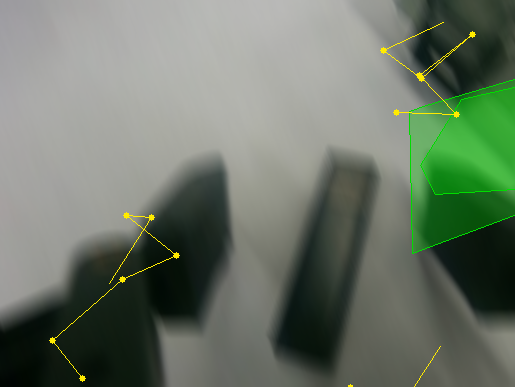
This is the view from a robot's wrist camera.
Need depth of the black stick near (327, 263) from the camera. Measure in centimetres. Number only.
10.2

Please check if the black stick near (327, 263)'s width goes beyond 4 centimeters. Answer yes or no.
no

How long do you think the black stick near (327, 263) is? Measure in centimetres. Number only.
6.0

